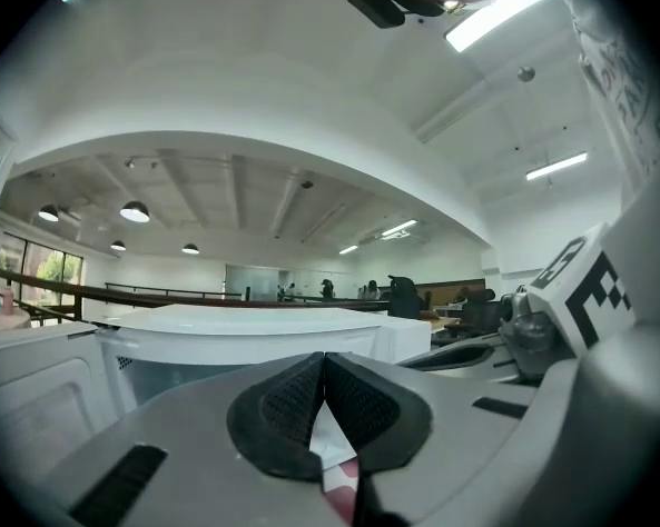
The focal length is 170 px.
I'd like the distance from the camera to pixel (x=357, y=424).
6.7 cm, roughly.

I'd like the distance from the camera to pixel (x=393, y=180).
166.2 cm, roughly.

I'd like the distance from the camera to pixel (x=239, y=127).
101.6 cm, roughly.

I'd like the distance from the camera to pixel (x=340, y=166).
139.7 cm, roughly.

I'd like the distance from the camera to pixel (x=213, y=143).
100.7 cm, roughly.

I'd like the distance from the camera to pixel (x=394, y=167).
172.9 cm, roughly.

